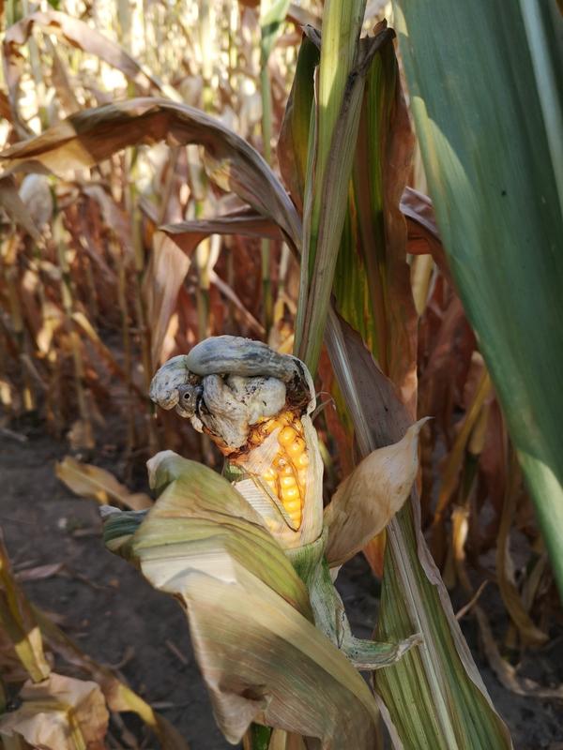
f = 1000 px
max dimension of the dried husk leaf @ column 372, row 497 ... 4.0 in.
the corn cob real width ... 1.7 in.
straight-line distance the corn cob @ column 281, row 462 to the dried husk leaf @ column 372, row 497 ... 2.5 in.
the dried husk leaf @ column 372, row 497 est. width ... 1.4 in.
